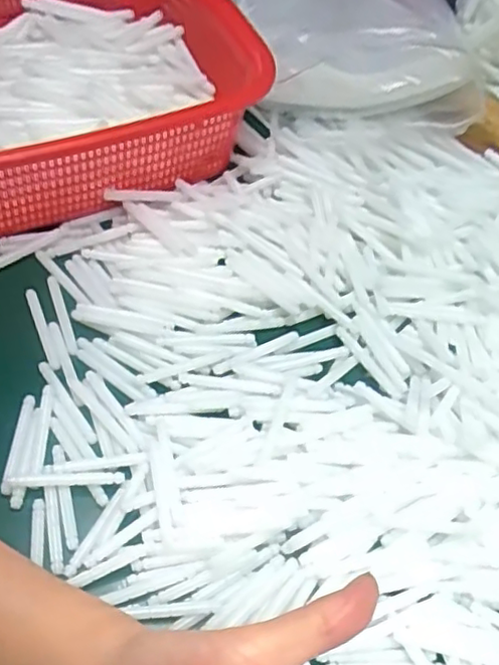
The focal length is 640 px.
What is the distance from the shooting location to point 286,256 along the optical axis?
43.1 centimetres

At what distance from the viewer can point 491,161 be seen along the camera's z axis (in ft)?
1.649

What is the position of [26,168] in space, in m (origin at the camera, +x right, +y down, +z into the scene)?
(-0.129, -0.088, 0.384)

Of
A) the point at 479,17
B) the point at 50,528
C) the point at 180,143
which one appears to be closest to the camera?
the point at 50,528

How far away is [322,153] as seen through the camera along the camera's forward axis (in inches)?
19.37

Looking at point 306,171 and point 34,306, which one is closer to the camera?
point 34,306

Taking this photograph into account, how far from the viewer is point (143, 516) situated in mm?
307

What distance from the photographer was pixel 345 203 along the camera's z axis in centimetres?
46.0

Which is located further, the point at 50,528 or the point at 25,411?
the point at 25,411

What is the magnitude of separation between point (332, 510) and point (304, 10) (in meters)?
0.398

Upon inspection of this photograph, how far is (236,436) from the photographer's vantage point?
34.1cm

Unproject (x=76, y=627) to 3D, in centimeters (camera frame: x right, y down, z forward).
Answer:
(-6.8, 11.5, 22.8)

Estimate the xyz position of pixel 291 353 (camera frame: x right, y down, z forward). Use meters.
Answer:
(0.024, 0.017, 0.394)

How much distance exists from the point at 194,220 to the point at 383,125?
180mm

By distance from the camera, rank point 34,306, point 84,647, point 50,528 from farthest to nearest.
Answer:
1. point 34,306
2. point 50,528
3. point 84,647

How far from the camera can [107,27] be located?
1.708 ft

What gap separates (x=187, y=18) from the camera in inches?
20.67

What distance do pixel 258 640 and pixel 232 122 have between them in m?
0.342

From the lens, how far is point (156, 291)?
0.399 metres

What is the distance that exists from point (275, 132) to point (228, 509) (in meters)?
0.303

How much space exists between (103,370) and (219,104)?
17.7cm

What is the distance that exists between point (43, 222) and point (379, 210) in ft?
0.718

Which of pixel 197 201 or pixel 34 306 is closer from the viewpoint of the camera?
pixel 34 306
